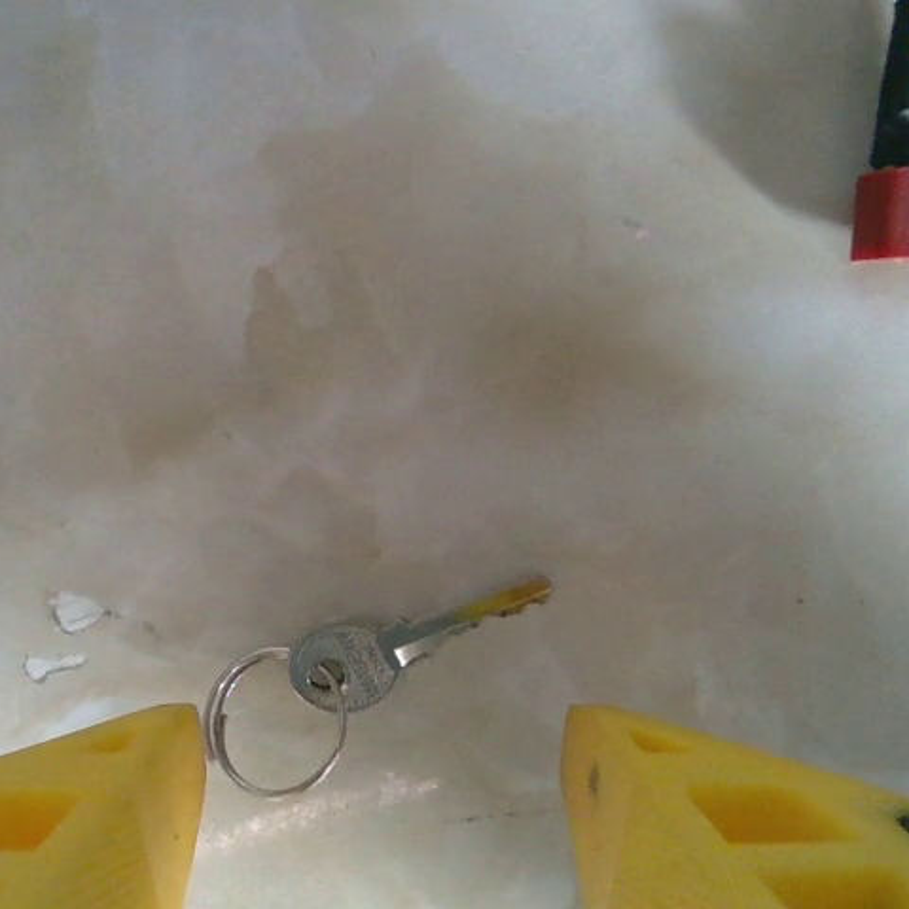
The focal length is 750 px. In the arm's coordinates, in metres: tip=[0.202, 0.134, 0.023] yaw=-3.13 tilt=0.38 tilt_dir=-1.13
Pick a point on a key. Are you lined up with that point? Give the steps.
Key: at (389, 656)
Where the gripper would land: (402, 687)
Offset right in the image ≈ -0.002 m
Offset up in the image ≈ 0.005 m
Image right, in the arm's axes = (cos(yaw), sin(yaw)) = (cos(-3.13), sin(-3.13)) = (-1.000, -0.012)
Image up, in the arm's axes = (-sin(yaw), cos(yaw)) = (0.012, -1.000)
Move = offset right × image right + offset up × image up = -0.002 × (-1.000, -0.012) + 0.005 × (0.012, -1.000) = (0.002, -0.005) m
Target = tip + move = (0.202, 0.134) + (0.002, -0.005) = (0.204, 0.129) m
Distance to move = √(0.002² + (-0.005)²) = 0.005 m
Lined up (within 0.02 m)? 0.005 < 0.02, so yes
